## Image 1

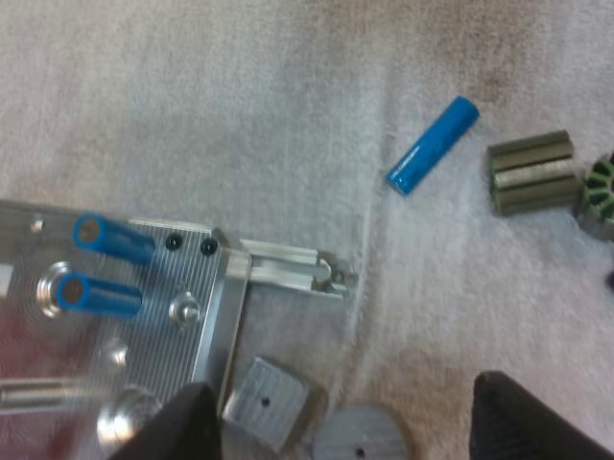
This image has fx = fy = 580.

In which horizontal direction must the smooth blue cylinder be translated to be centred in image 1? left
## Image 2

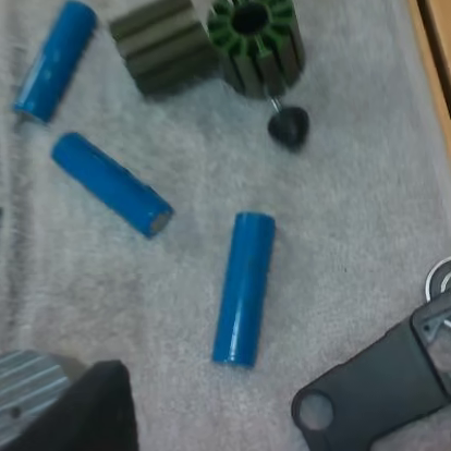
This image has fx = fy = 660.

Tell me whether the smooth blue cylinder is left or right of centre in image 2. left
